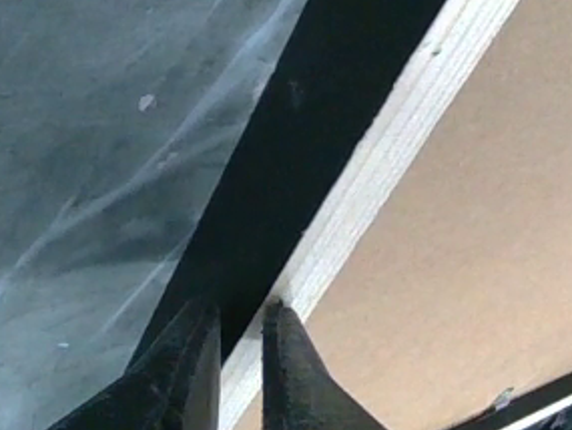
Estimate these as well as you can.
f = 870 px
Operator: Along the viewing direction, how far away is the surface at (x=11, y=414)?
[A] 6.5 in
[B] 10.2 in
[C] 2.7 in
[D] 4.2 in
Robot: A
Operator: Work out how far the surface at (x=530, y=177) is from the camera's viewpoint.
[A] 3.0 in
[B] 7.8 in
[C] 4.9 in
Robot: B
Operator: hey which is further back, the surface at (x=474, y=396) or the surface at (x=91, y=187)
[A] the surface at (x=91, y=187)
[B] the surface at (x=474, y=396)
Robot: B
